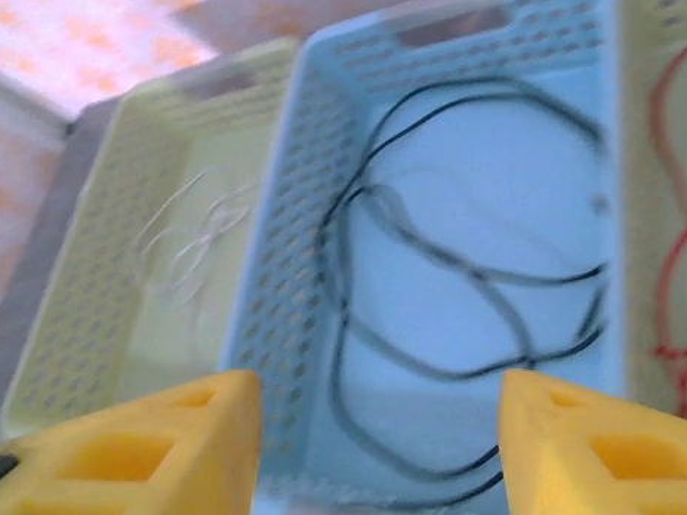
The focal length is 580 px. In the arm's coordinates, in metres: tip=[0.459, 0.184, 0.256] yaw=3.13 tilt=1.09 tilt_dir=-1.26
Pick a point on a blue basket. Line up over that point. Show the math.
Blue basket: at (270, 259)
Where the gripper would land: (647, 482)
Offset right in the image ≈ -0.178 m
Offset up in the image ≈ 0.126 m
Image right, in the arm's axes = (cos(yaw), sin(yaw)) = (cos(3.13), sin(3.13)) = (-1.000, 0.012)
Image up, in the arm's axes = (-sin(yaw), cos(yaw)) = (-0.012, -1.000)
Move = offset right · image right + offset up · image up = -0.178 · (-1.000, 0.012) + 0.126 · (-0.012, -1.000) = (0.176, -0.128) m
New position = tip + move = (0.459, 0.184) + (0.176, -0.128) = (0.635, 0.056) m
Length of the move = √(0.176² + (-0.128)²) = 0.218 m
Lined up to begin with (within 0.02 m)? 0.218 ≥ 0.02, so no
